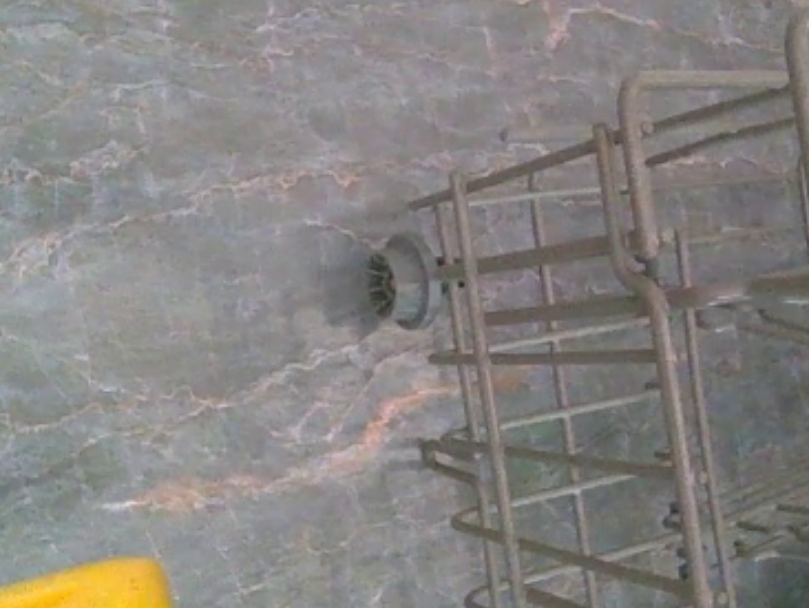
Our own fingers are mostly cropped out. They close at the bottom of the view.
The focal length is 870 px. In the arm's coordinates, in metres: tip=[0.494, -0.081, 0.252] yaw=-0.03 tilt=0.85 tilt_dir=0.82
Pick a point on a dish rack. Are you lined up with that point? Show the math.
Dish rack: pixel (679, 456)
Spot straight below the gripper: (100, 475)
Error right in the picture ≈ 0.095 m
Error up in the picture ≈ 0.008 m
Picture right, in the arm's axes = (cos(yaw), sin(yaw)) = (cos(-0.03), sin(-0.03)) = (1.000, -0.030)
Picture up, in the arm's axes = (-sin(yaw), cos(yaw)) = (0.030, 1.000)
Move = error right × picture right + error up × picture up = 0.095 × (1.000, -0.030) + 0.008 × (0.030, 1.000) = (0.095, 0.005) m
Goal = tip + move = (0.494, -0.081) + (0.095, 0.005) = (0.589, -0.076) m
Length of the move = √(0.095² + 0.005²) = 0.095 m
Lined up (within 0.02 m)? 0.095 ≥ 0.02, so no
